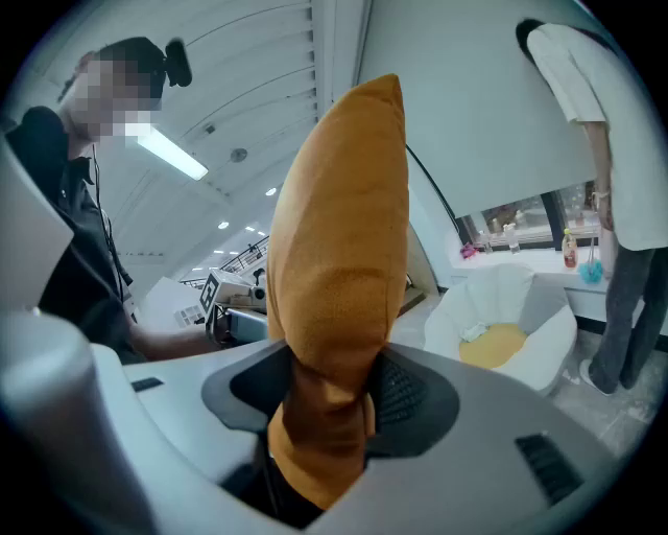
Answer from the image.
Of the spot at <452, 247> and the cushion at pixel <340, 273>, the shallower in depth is the cushion at pixel <340, 273>.
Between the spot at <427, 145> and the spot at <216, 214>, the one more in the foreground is the spot at <427, 145>.
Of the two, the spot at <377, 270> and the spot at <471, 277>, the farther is the spot at <471, 277>.
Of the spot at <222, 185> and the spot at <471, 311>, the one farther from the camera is the spot at <222, 185>.
